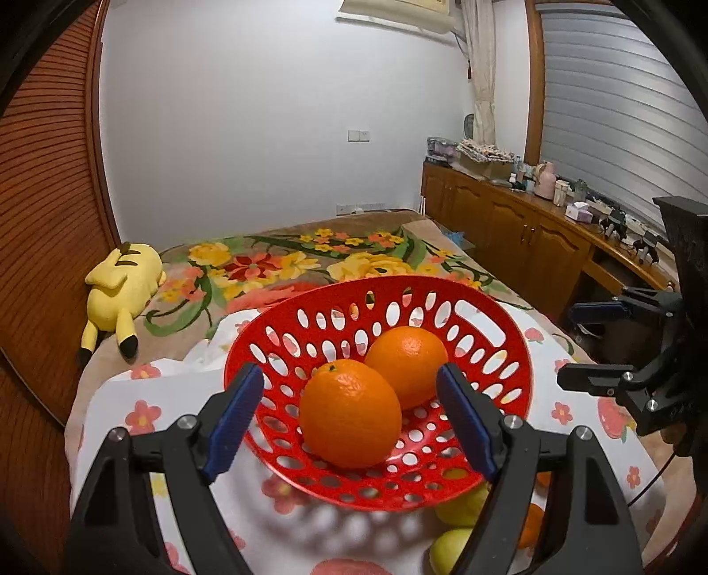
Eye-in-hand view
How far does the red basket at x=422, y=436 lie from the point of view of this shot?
Estimated at 23.6 centimeters.
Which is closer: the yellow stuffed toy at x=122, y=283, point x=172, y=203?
The closer one is the yellow stuffed toy at x=122, y=283.
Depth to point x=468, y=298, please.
26.5 centimeters from the camera.
